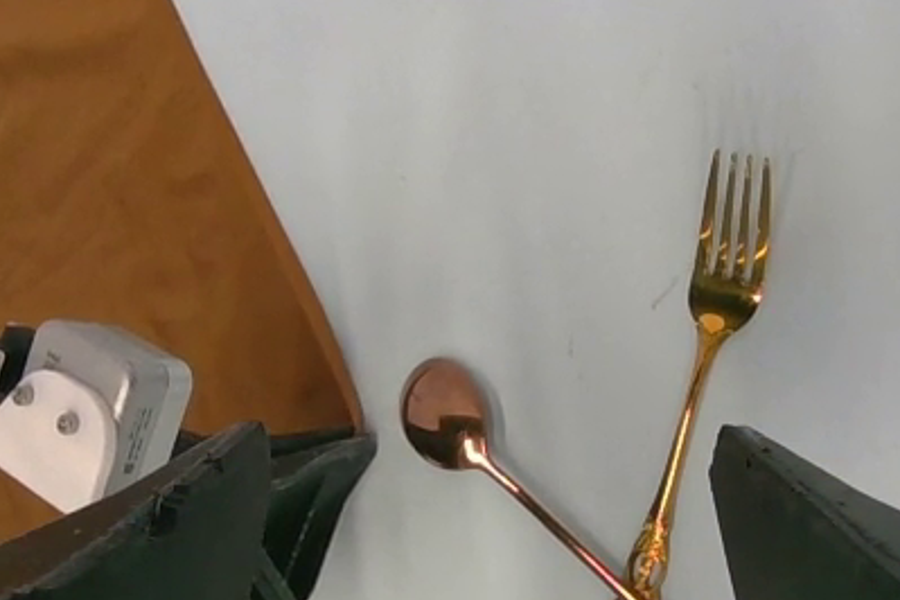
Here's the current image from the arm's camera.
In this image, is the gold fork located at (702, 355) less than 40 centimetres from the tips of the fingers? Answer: Yes.
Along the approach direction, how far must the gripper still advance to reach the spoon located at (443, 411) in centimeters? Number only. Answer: 13.1
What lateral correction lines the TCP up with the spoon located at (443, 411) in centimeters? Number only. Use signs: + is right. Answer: -2.2
